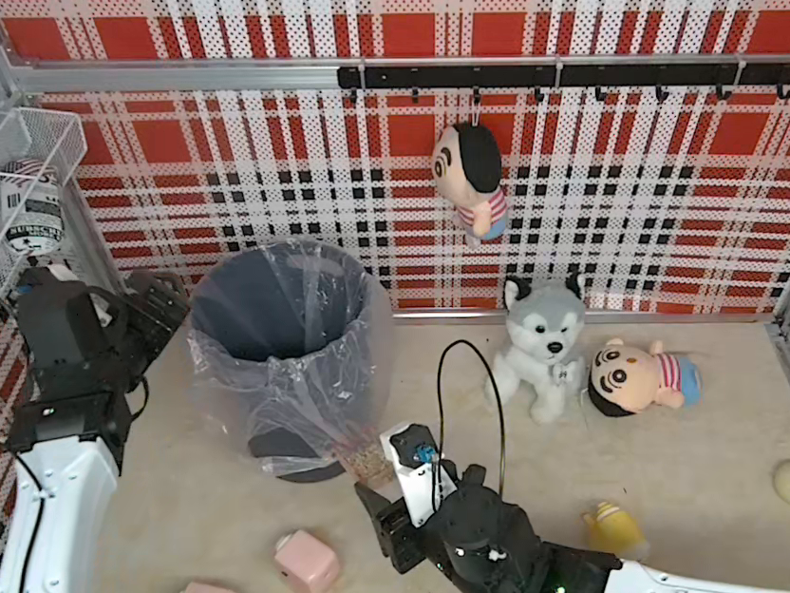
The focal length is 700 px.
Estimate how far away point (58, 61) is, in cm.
90.3
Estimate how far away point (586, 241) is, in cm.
118.6
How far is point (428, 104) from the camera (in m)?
0.969
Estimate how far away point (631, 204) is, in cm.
111.9
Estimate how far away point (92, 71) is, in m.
0.904
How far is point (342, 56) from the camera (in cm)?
91.5
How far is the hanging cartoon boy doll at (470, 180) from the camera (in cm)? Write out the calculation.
Edges: (460, 123), (480, 237)
True size ≈ 15.6 cm
Size in pixels = √((480 − 460)² + (237 − 123)²) = 116 px
Distance = focal length × true size / size in pixels = 700 × 15.6 / 116 = 94.1 cm
